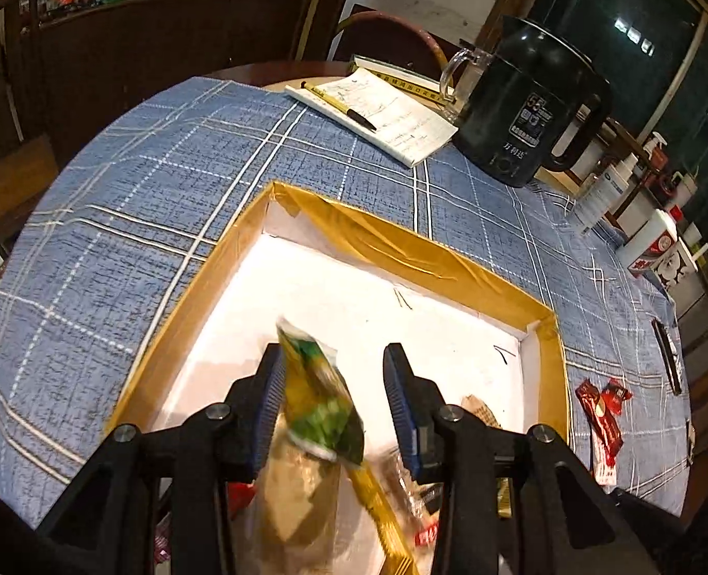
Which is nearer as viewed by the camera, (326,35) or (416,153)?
(416,153)

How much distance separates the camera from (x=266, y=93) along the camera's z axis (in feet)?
1.11

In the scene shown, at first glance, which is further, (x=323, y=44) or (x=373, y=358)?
(x=323, y=44)

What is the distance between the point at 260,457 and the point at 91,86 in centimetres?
114.8

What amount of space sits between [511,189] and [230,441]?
465mm

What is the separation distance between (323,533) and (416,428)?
0.09 meters

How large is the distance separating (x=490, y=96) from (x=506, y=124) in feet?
0.15

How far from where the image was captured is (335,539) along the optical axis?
11.4 cm

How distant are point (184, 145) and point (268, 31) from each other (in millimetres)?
1257

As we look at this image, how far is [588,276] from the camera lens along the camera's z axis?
36.2 centimetres

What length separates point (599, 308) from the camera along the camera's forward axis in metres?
0.33

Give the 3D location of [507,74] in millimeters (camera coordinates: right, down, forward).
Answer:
(207, -273, 309)

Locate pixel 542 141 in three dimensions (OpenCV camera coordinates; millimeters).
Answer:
(265, -196, 348)

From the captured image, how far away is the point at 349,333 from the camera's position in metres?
0.19

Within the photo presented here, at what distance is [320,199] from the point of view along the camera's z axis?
7.25 inches

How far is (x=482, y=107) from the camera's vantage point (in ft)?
1.18

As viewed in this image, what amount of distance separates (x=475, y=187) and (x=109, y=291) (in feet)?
1.26

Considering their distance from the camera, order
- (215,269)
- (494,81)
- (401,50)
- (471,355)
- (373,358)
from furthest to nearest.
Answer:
1. (401,50)
2. (494,81)
3. (471,355)
4. (373,358)
5. (215,269)

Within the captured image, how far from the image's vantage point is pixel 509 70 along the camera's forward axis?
30.6cm

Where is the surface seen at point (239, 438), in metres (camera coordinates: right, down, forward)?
(-0.028, 0.038, 0.069)

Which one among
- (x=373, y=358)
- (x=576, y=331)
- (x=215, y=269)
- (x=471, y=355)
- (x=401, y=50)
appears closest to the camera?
(x=215, y=269)

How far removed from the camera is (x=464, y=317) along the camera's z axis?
0.22 metres

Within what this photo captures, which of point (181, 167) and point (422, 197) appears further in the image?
point (422, 197)
